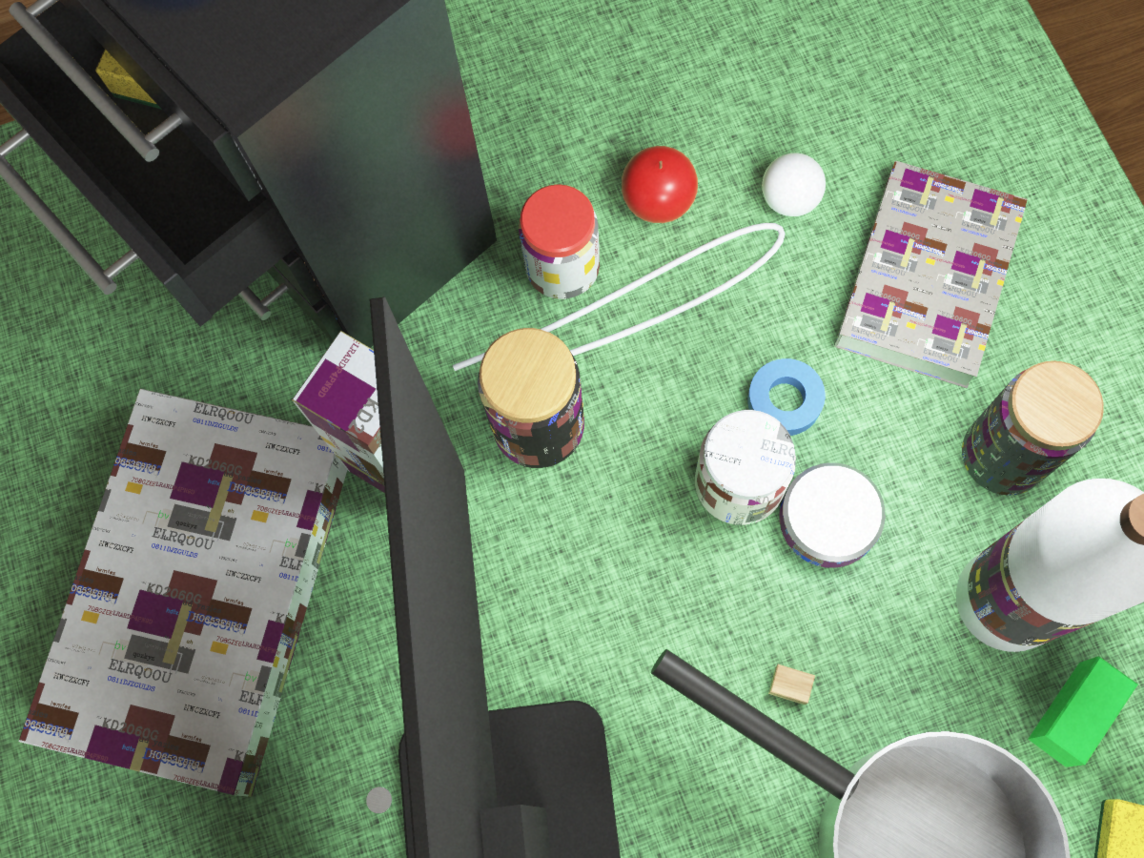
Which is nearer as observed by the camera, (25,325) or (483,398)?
(483,398)

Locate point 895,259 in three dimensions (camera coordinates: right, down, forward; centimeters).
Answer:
(28.6, -14.9, 114.3)

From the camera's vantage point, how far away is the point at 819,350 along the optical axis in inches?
45.53

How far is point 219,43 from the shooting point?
81.7 centimetres

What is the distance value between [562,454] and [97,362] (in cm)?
43.7

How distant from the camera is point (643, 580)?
1.103 m

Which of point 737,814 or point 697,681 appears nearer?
point 697,681

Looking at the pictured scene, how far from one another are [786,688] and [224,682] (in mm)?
453

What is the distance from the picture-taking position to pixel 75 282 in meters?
1.204

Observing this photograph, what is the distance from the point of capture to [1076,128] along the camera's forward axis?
1.210 metres

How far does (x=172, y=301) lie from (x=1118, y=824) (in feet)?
3.012

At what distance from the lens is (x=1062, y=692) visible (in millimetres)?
1051

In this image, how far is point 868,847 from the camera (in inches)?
40.56

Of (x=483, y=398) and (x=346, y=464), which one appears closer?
(x=483, y=398)

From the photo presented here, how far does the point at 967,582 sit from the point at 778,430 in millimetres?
201

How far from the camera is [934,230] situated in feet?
3.773

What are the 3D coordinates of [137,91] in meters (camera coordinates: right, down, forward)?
(-0.335, -0.260, 1.001)
